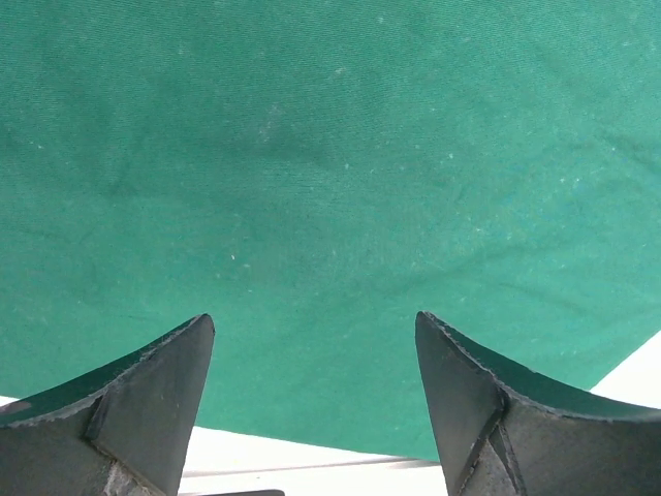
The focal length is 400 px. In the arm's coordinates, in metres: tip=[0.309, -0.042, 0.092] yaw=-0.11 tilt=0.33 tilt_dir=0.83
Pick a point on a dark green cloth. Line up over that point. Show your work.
Dark green cloth: at (308, 173)
Spot straight below the gripper: (290, 220)
Gap right in the image ≈ 0.009 m
Gap up in the image ≈ 0.025 m
Image right, in the arm's axes = (cos(yaw), sin(yaw)) = (cos(-0.11), sin(-0.11)) = (0.994, -0.110)
Image up, in the arm's axes = (-sin(yaw), cos(yaw)) = (0.110, 0.994)
Move = gap right * image right + gap up * image up = 0.009 * (0.994, -0.110) + 0.025 * (0.110, 0.994) = (0.012, 0.024) m
Goal = tip + move = (0.309, -0.042) + (0.012, 0.024) = (0.321, -0.018) m
Distance to move = sqrt(0.012^2 + 0.024^2) = 0.027 m
Lined up before moving (within 0.02 m)? 0.027 >= 0.02, so no
